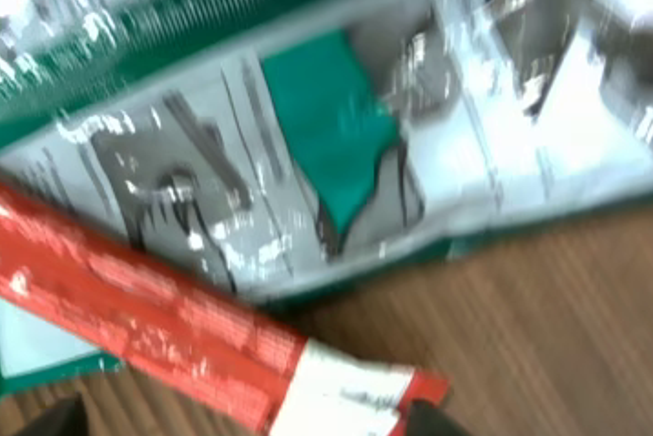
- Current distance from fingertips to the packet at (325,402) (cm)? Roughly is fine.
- 4 centimeters
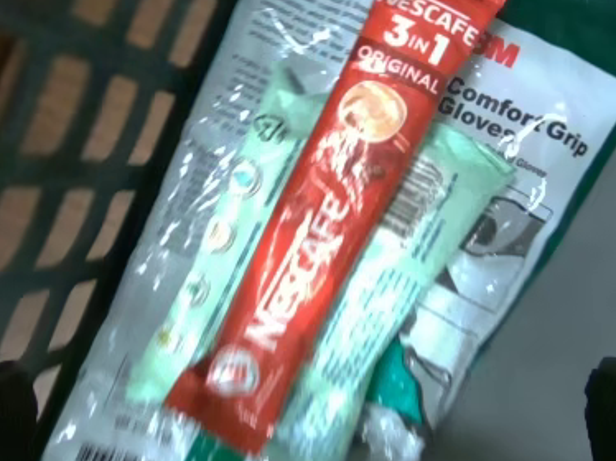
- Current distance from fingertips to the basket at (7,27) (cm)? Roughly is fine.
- 10 centimeters
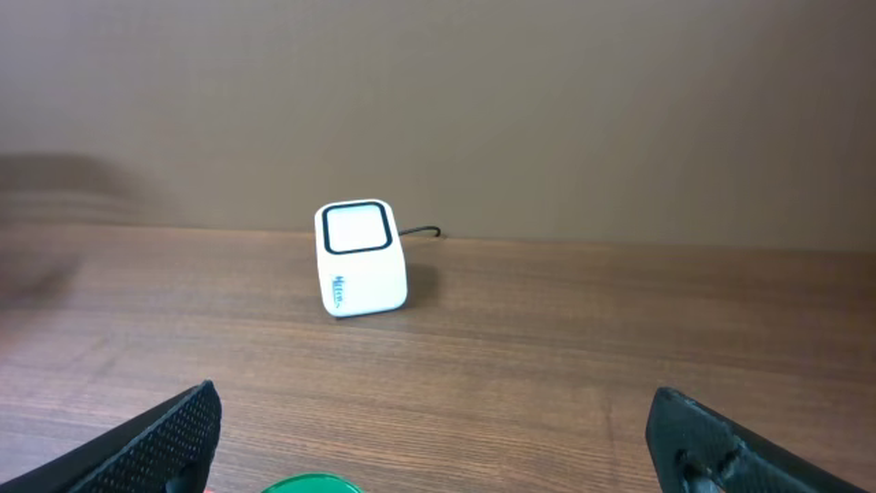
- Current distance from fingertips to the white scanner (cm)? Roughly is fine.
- 38 centimeters
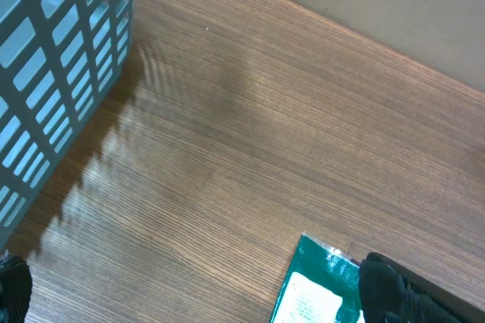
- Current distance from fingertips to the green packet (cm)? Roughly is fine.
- 26 centimeters
